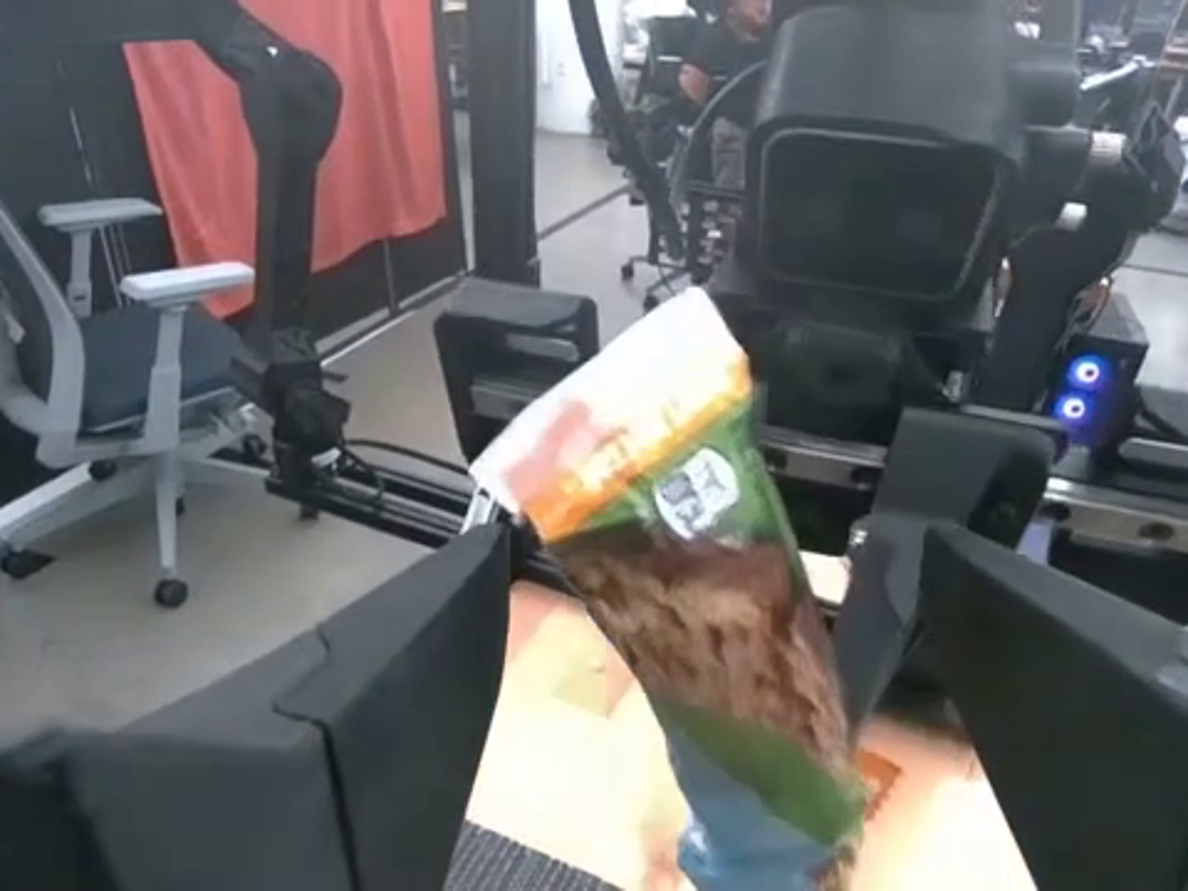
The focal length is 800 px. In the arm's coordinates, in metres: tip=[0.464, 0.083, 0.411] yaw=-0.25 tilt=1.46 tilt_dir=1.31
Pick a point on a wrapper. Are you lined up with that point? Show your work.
Wrapper: pixel (627, 466)
Spot straight below the gripper: (721, 576)
Gap right in the picture ~ -0.014 m
Gap up in the picture ~ -0.013 m (measured parallel to the ground, though from here the point appears above the landing spot)
Picture right, in the arm's axes = (cos(yaw), sin(yaw)) = (cos(-0.25), sin(-0.25)) = (0.969, -0.247)
Picture up, in the arm's axes = (-sin(yaw), cos(yaw)) = (0.247, 0.969)
Move = gap right * picture right + gap up * picture up = -0.014 * (0.969, -0.247) + (-0.013) * (0.247, 0.969) = (-0.017, -0.009) m
Goal = tip + move = (0.464, 0.083) + (-0.017, -0.009) = (0.447, 0.074) m
Distance to move = sqrt((-0.017)**2 + (-0.009)**2) = 0.019 m
Lined up (within 0.02 m)? 0.019 < 0.02, so yes
